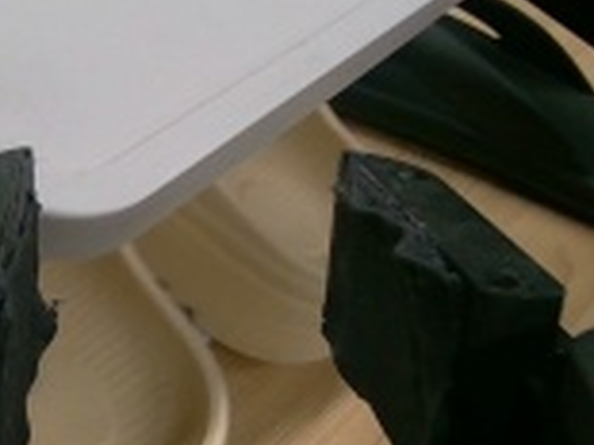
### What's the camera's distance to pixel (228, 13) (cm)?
Approx. 18.0 cm.

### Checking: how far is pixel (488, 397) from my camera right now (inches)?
Approx. 3.2 in.

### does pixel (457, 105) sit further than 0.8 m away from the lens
No.

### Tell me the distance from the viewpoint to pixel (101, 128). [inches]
Approx. 5.6 in.

